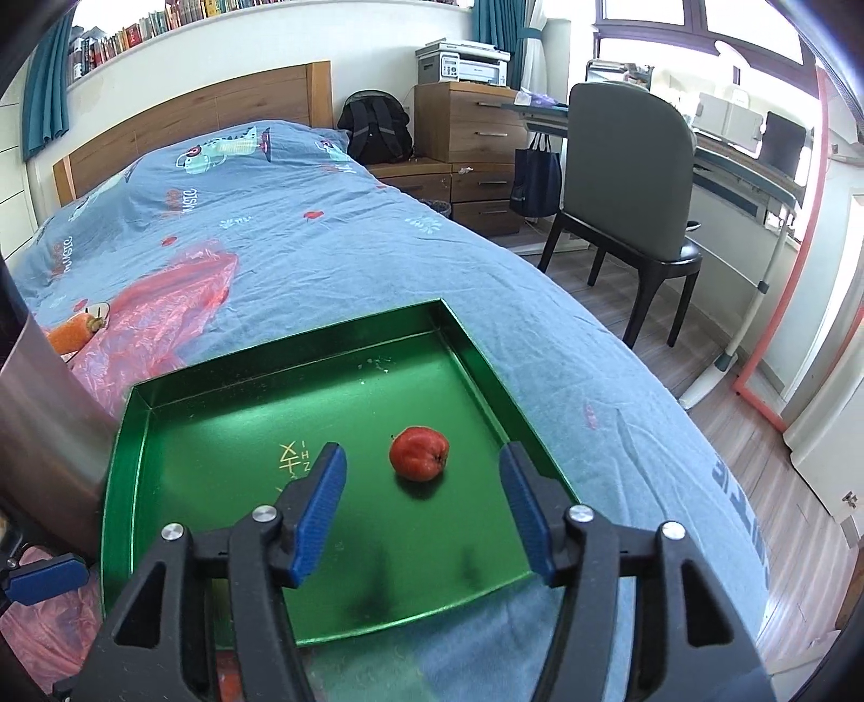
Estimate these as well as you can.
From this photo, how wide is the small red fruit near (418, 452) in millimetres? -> 33 millimeters
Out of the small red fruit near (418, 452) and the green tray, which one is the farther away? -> the green tray
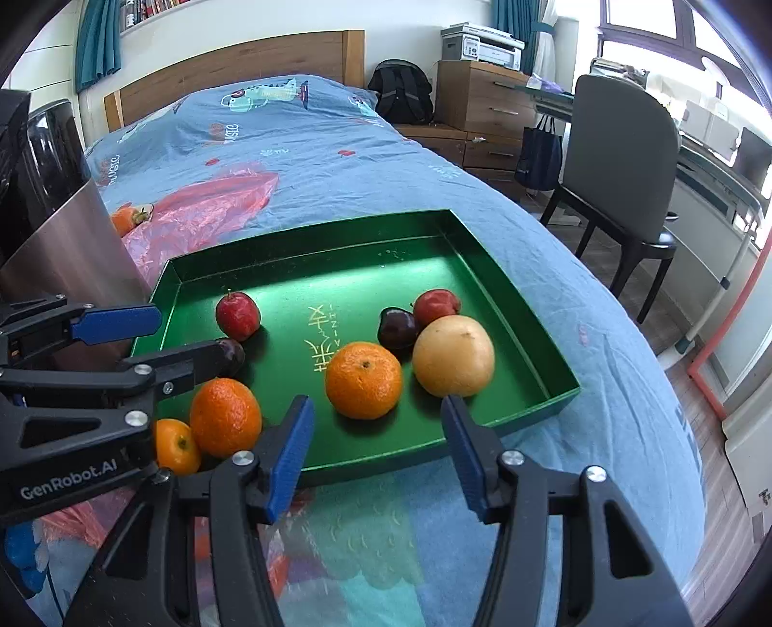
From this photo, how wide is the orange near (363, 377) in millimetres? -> 43 millimeters
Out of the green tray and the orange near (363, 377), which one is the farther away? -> the green tray
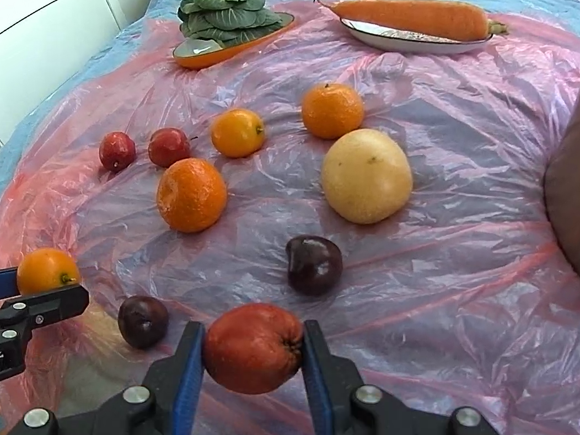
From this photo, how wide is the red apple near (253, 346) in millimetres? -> 32 millimeters
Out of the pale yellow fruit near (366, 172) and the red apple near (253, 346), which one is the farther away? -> the pale yellow fruit
